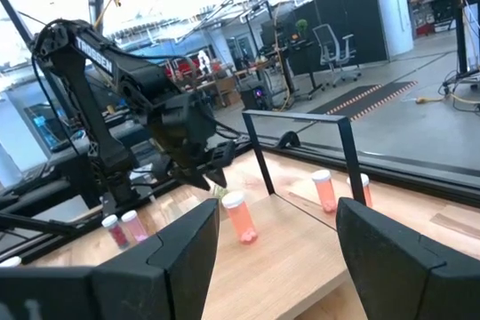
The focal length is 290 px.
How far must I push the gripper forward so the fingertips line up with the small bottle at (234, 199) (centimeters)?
The small bottle at (234, 199) is 22.8 cm ahead.

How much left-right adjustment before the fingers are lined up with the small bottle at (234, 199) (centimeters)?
Close to 3.3 cm left.

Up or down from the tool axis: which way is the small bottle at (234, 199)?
Move down.

